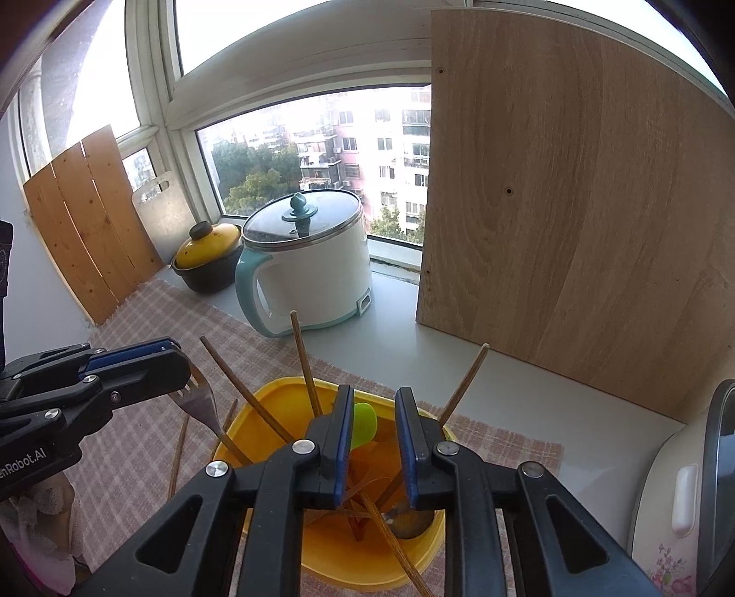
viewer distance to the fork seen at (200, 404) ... 12.7 centimetres
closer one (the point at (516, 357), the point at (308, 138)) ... the point at (516, 357)
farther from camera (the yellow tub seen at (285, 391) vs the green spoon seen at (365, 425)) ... the yellow tub
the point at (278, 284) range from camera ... 33.4 centimetres
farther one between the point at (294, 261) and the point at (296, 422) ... the point at (294, 261)
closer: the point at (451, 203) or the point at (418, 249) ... the point at (451, 203)
